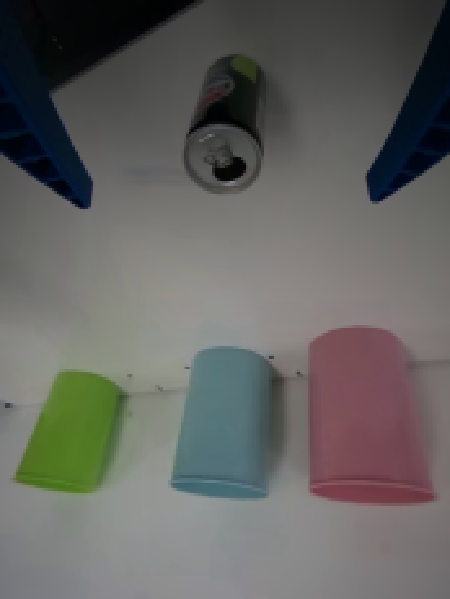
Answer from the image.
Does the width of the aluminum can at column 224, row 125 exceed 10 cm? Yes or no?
No
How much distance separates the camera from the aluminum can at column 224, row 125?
The camera is separated from the aluminum can at column 224, row 125 by 22.2 cm.
